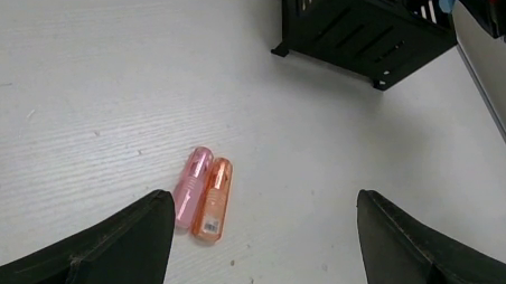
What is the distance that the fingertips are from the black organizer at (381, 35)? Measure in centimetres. Approx. 40.8 centimetres
